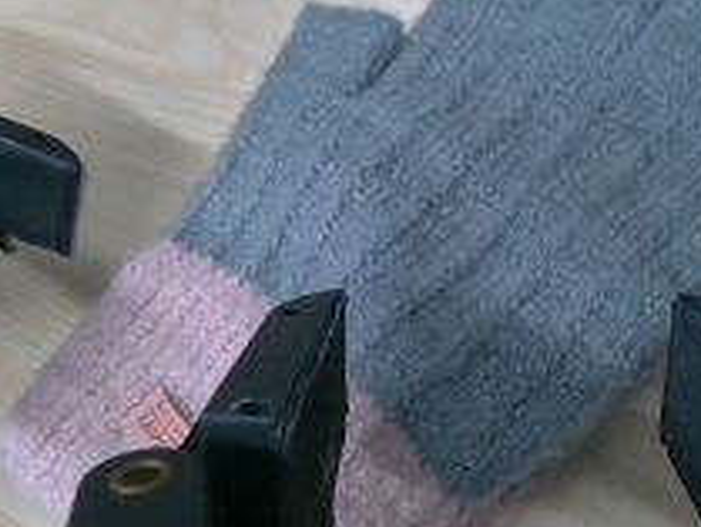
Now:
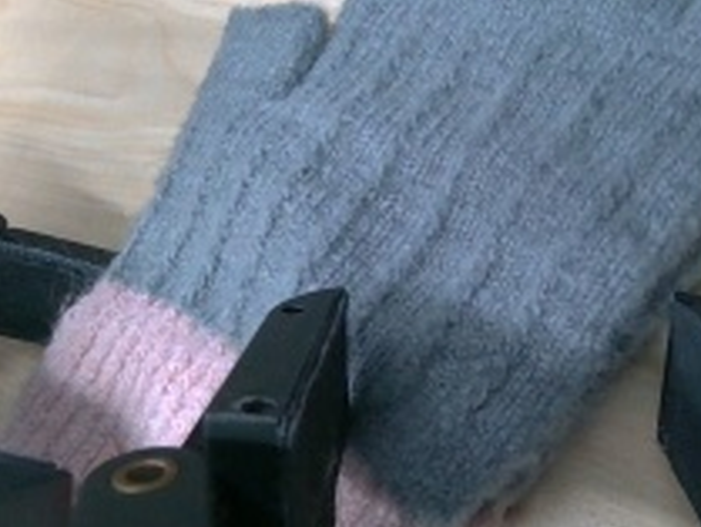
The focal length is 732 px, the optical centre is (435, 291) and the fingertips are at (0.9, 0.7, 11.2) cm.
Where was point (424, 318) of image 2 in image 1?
[471, 317]
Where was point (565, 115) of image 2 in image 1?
[618, 165]
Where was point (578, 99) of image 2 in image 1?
[631, 152]
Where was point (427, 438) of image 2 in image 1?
[471, 424]
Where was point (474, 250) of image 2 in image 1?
[523, 267]
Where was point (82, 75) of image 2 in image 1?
[117, 23]
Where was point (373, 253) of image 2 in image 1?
[431, 251]
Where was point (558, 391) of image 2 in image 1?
[588, 398]
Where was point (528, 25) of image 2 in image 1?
[593, 77]
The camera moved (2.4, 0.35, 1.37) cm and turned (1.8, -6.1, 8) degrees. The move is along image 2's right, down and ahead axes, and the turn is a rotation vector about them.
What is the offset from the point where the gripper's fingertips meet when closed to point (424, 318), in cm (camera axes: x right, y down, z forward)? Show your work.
In image 1: (471, 317)
Lens distortion: small
Without the rotation = (471, 317) rotated by (-1.8, 6.1, -8) degrees = (555, 330)
Disparity in x = 555 − 424 = 131 px
Pixels from centre = 555 − 435 = 120 px
Depth = (focal length × move right − pixels from centre × move ahead) ÷ disparity = (732 × 2.4 − 120 × 1.37) ÷ 131 = (1756.8 − 164.4) ÷ 131 = 1592.4 ÷ 131 = 12.2 cm
Right of the camera = (x − centre x) × depth ÷ focal length = (424 − 435) × 12.2 ÷ 732 = -0.2 cm
Down from the camera = (y − centre y) × depth ÷ focal length = (318 − 291) × 12.2 ÷ 732 = 0.4 cm
From the fingertips = (right, down, depth) − fingertips = (-0.2, 0.4, 12.2) − (0.9, 0.7, 11.2) = (-1.1, -0.3, 1.0) cm
Would closing now pinch that exact spot? maybe
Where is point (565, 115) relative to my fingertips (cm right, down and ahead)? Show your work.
In image 1: (618, 165)
Lens distortion: small
Without the rotation = (618, 165) rotated by (-1.8, 6.1, -8) degrees = (683, 155)
Disparity in x = 683 − 565 = 118 px
Pixels from centre = 683 − 435 = 248 px
Depth = (focal length × move right − pixels from centre × move ahead) ÷ disparity = (732 × 2.4 − 248 × 1.37) ÷ 118 = (1756.8 − 339.76) ÷ 118 = 1417.04 ÷ 118 = 12.0 cm
Right of the camera = (x − centre x) × depth ÷ focal length = (565 − 435) × 12.0 ÷ 732 = 2.1 cm
Down from the camera = (y − centre y) × depth ÷ focal length = (115 − 291) × 12.0 ÷ 732 = -2.9 cm
From the fingertips = (right, down, depth) − fingertips = (2.1, -2.9, 12.0) − (0.9, 0.7, 11.2) = (1.2, -3.6, 0.8) cm
Would closing now pinch that exact spot? no
